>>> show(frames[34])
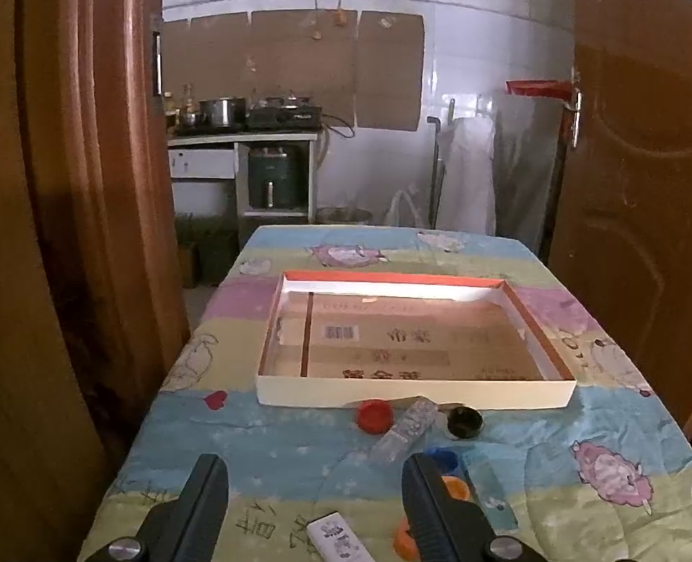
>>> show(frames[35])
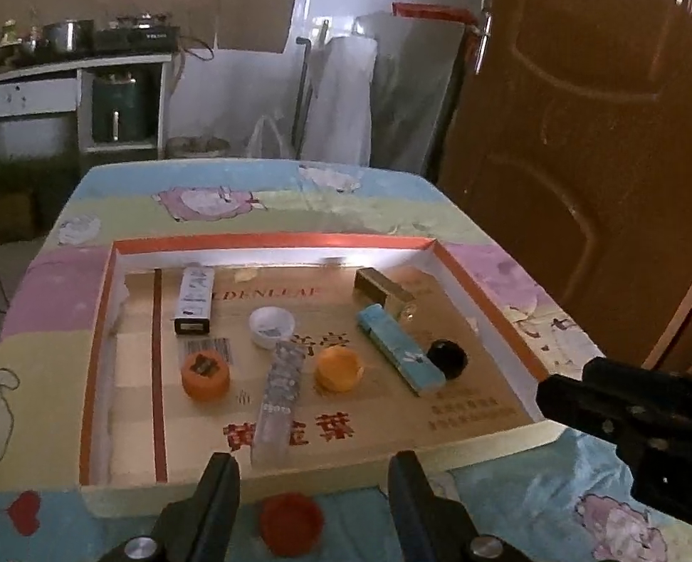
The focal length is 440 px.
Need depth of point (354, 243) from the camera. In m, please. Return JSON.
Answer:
{"estimate_m": 0.4}
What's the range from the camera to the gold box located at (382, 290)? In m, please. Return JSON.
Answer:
{"estimate_m": 0.4}
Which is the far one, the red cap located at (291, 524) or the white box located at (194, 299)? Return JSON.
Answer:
{"estimate": "white box"}
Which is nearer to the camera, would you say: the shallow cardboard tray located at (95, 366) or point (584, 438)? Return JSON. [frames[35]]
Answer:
{"estimate": "shallow cardboard tray located at (95, 366)"}
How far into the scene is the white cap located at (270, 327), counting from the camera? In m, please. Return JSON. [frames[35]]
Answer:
{"estimate_m": 0.3}
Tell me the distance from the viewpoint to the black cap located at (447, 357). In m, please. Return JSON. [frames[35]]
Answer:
{"estimate_m": 0.3}
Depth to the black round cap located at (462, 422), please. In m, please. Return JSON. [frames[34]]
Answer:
{"estimate_m": 0.4}
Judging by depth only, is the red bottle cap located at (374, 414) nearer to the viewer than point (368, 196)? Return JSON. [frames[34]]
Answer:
{"estimate": true}
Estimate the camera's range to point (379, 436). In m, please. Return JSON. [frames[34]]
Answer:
{"estimate_m": 0.3}
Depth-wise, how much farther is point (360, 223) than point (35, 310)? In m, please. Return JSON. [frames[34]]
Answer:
{"estimate_m": 2.0}
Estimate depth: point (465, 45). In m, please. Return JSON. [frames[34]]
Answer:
{"estimate_m": 2.1}
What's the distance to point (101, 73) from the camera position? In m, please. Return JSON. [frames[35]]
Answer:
{"estimate_m": 1.4}
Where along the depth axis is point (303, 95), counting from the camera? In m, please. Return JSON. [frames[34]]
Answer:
{"estimate_m": 2.2}
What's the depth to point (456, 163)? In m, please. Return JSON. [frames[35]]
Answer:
{"estimate_m": 1.2}
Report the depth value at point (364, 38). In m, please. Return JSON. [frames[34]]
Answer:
{"estimate_m": 2.1}
